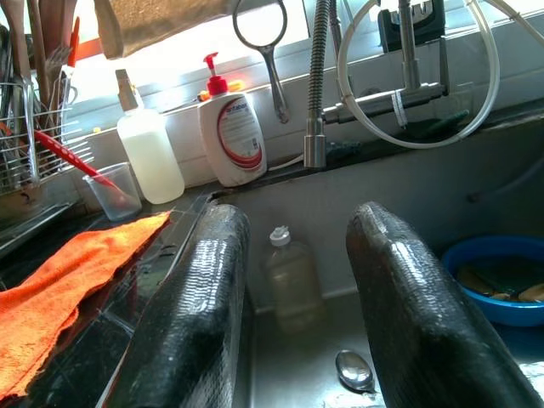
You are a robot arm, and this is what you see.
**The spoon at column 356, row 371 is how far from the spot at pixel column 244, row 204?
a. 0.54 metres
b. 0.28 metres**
b. 0.28 metres

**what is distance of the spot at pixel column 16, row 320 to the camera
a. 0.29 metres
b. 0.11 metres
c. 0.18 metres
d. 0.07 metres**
a. 0.29 metres

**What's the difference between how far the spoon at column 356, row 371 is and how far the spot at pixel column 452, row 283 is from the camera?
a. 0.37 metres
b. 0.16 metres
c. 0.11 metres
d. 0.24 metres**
a. 0.37 metres

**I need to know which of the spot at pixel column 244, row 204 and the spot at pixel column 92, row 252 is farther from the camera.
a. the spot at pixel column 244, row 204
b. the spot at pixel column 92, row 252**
a. the spot at pixel column 244, row 204

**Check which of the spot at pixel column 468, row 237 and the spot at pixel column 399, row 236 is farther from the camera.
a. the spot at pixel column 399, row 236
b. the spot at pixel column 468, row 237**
b. the spot at pixel column 468, row 237

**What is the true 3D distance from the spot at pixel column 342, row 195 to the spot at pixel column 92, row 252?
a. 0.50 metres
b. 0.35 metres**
b. 0.35 metres

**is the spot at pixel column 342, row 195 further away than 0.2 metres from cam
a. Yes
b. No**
a. Yes

